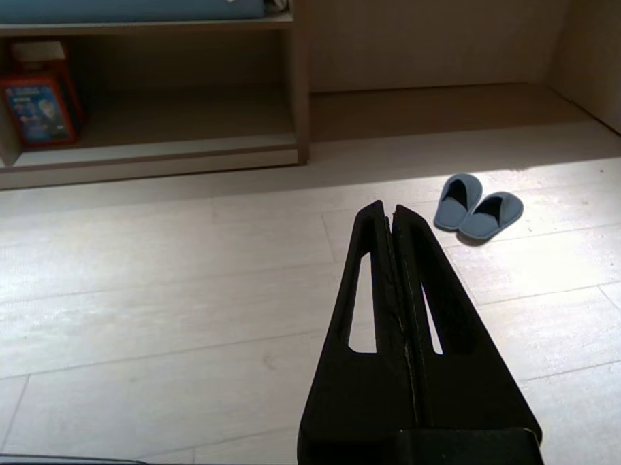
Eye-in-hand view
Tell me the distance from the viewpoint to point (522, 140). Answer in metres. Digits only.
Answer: 1.510
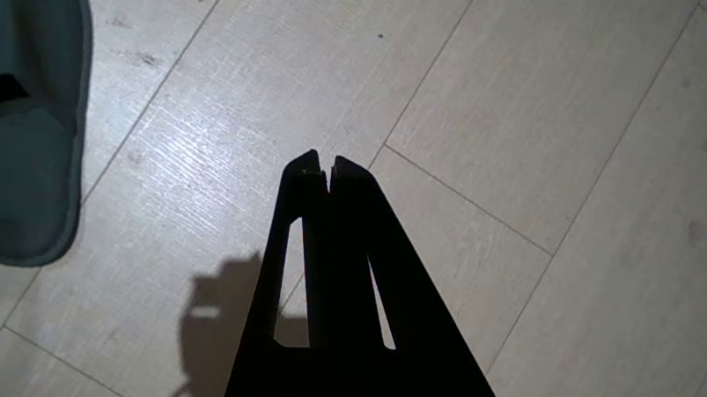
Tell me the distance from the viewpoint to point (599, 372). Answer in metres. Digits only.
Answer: 0.575
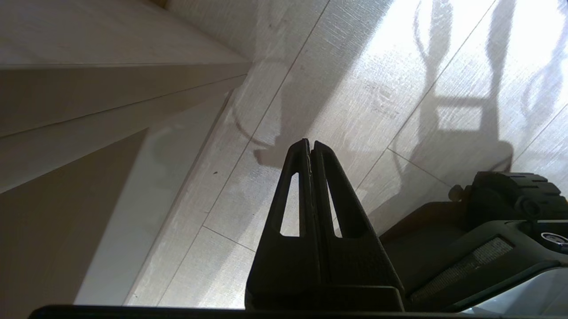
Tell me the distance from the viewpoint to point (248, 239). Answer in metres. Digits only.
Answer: 0.534
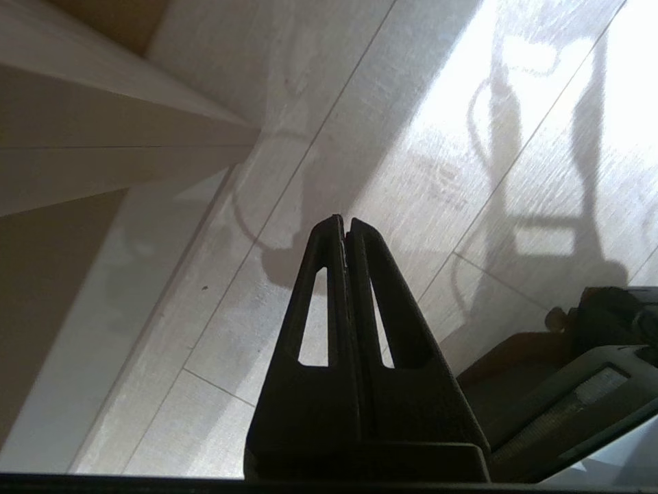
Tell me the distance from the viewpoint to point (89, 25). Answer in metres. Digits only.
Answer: 0.438
